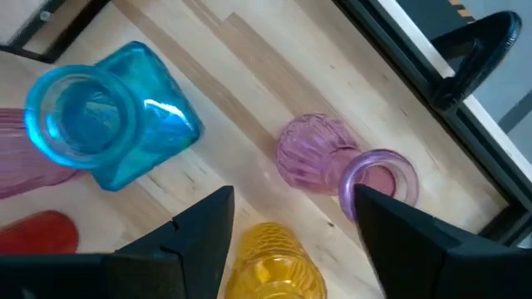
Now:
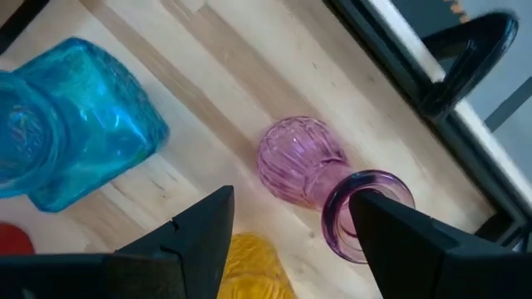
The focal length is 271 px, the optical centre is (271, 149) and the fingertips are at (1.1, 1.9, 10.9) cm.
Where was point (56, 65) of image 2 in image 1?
[122, 63]
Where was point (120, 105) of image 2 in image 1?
[172, 99]
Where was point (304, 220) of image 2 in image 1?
[323, 209]
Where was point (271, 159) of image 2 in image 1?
[291, 149]
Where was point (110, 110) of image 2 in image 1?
[165, 102]
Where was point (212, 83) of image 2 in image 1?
[239, 84]
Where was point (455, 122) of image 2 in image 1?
[465, 115]
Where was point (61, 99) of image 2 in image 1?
[131, 90]
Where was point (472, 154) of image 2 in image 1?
[483, 145]
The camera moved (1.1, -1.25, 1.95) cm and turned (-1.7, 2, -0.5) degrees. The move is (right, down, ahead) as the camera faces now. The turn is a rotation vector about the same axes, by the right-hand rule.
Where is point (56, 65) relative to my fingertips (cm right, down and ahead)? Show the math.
In image 1: (122, 63)
Lens distortion: small
With the camera's turn undone = (122, 63) rotated by (1.7, -2, 0.5) degrees = (109, 51)
Disparity in x = 109 - 56 = 53 px
Pixels from centre = 109 - 271 = -162 px
Depth = (focal length · move right - pixels from centre · move ahead) / disparity = (271 · 1.1 - (-162) · 1.95) / 53 = (298.1 - (-315.9)) / 53 = 614 / 53 = 11.6 cm
Right of the camera = (x - centre x) · depth / focal length = (56 - 271) · 11.6 / 271 = -9.2 cm
Down from the camera = (y - centre y) · depth / focal length = (65 - 149) · 11.6 / 271 = -3.6 cm
From the fingertips = (right, down, depth) - fingertips = (-9.2, -3.6, 11.6) - (1.1, 1.9, 10.9) = (-10.3, -5.5, 0.7) cm
Would the fingertips close on that exact spot? no
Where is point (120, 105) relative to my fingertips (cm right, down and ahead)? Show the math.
In image 1: (172, 99)
Lens distortion: small
With the camera's turn undone = (172, 99) rotated by (1.7, -2, 0.5) degrees = (161, 89)
Disparity in x = 161 - 120 = 41 px
Pixels from centre = 161 - 271 = -110 px
Depth = (focal length · move right - pixels from centre · move ahead) / disparity = (271 · 1.1 - (-110) · 1.95) / 41 = (298.1 - (-214.5)) / 41 = 512.6 / 41 = 12.5 cm
Right of the camera = (x - centre x) · depth / focal length = (120 - 271) · 12.5 / 271 = -7.0 cm
Down from the camera = (y - centre y) · depth / focal length = (105 - 149) · 12.5 / 271 = -2.0 cm
From the fingertips = (right, down, depth) - fingertips = (-7.0, -2.0, 12.5) - (1.1, 1.9, 10.9) = (-8.1, -3.9, 1.6) cm
Would the fingertips close on that exact spot? no
